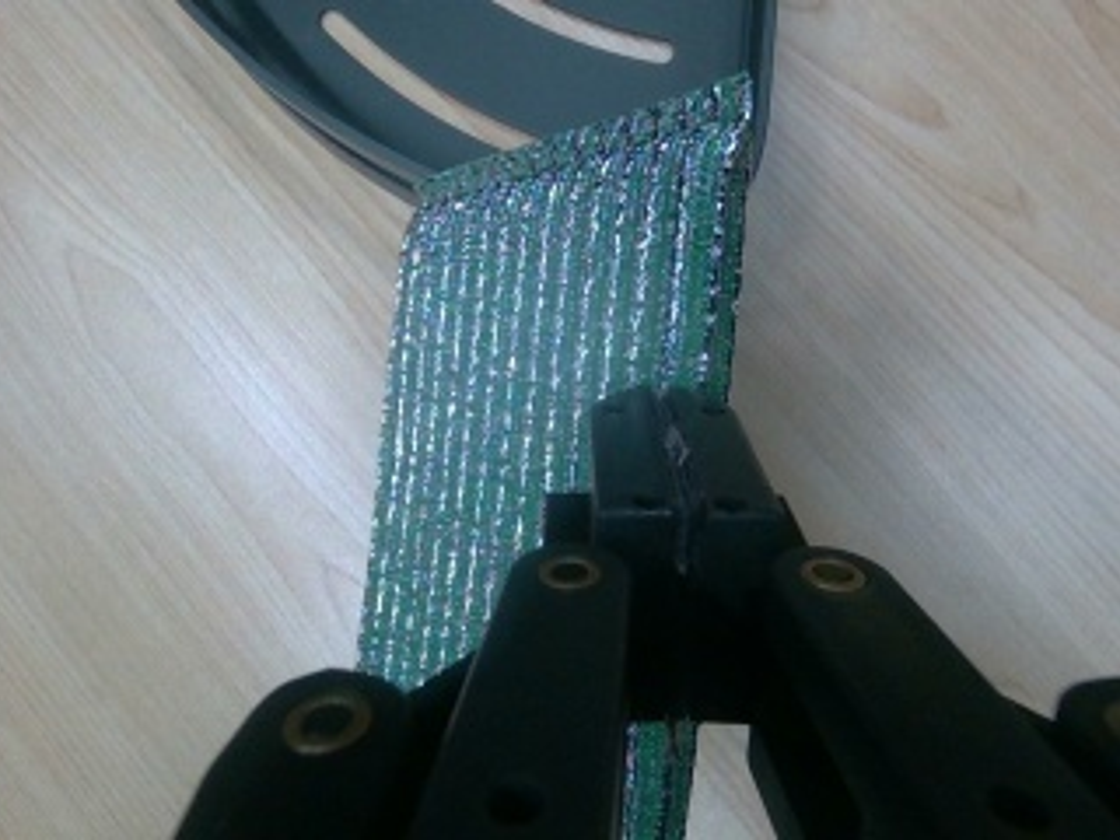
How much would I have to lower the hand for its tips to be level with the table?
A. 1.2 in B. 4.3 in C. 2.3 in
B. 4.3 in
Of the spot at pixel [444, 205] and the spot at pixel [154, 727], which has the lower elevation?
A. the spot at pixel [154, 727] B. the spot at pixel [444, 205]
A. the spot at pixel [154, 727]
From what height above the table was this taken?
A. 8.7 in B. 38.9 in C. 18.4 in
A. 8.7 in
